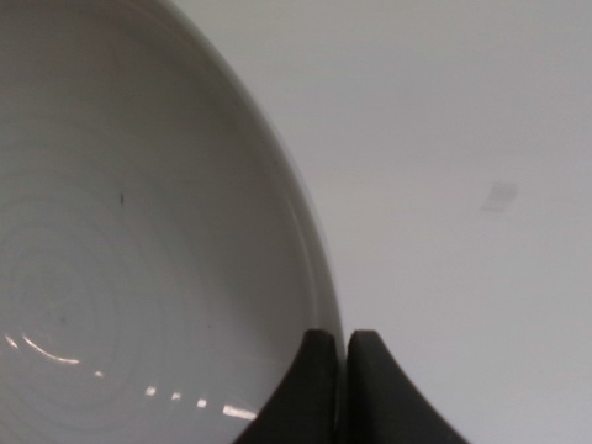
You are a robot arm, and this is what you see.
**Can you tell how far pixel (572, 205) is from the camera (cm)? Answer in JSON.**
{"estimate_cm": 25.0}

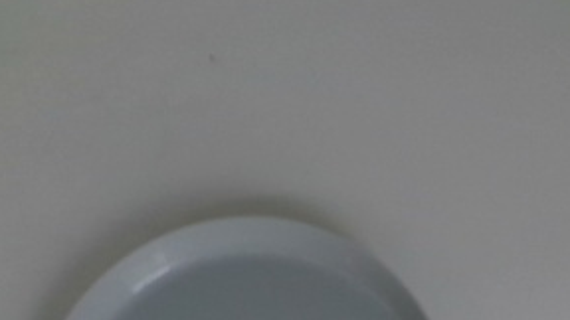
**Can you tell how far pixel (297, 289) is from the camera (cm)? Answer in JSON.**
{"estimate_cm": 42.8}

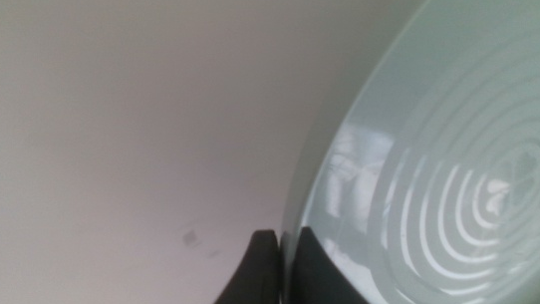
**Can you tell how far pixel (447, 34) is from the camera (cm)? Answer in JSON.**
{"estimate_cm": 11.7}

